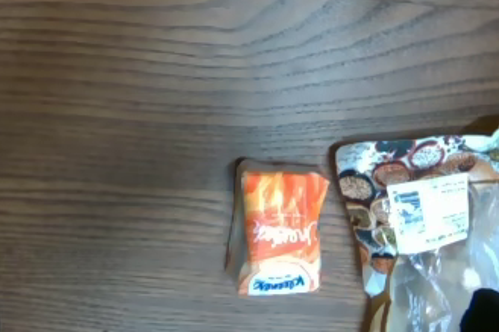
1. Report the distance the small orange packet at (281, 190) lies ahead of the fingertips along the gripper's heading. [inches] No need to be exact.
6
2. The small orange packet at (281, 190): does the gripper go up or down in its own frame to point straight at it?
down
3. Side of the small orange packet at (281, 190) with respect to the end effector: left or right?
right
